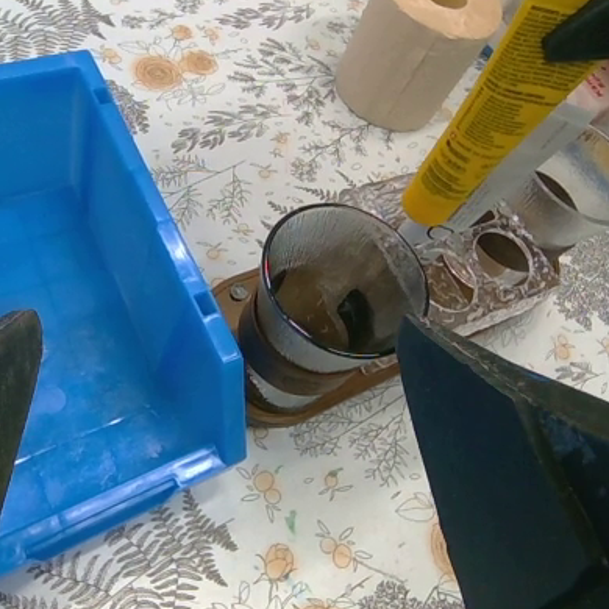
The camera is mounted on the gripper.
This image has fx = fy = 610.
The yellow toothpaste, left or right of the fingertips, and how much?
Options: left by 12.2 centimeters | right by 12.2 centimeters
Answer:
right by 12.2 centimeters
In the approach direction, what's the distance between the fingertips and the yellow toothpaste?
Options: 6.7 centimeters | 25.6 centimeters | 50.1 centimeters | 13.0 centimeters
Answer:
13.0 centimeters
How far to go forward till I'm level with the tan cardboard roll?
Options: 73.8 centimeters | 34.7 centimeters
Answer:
34.7 centimeters
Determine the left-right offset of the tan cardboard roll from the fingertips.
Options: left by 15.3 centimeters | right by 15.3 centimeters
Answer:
right by 15.3 centimeters
